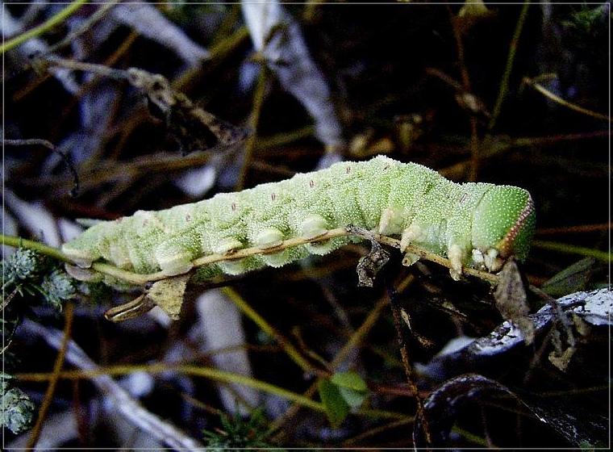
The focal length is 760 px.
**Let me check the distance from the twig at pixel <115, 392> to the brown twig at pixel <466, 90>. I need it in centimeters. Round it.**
~7 cm

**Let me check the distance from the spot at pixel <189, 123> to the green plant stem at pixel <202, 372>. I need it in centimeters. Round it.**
~4 cm

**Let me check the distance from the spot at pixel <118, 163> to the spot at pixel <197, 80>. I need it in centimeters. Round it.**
~2 cm

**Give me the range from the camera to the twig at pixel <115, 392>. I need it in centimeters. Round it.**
~12 cm

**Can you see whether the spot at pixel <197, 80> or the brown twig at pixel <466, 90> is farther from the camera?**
the spot at pixel <197, 80>

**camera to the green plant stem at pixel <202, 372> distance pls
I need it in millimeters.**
~116 mm

